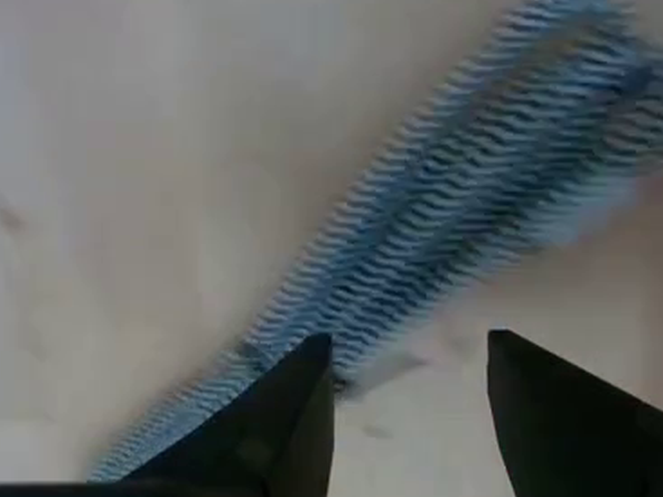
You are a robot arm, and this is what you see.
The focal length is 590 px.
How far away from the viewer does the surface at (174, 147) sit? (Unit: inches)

4.5 in.

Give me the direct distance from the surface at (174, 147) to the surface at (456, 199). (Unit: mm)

55 mm.

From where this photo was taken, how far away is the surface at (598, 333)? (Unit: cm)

11.5 cm.

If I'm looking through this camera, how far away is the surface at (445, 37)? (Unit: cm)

9.9 cm.

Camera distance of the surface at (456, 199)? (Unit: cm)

10.7 cm.

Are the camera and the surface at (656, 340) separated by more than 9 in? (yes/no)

No.

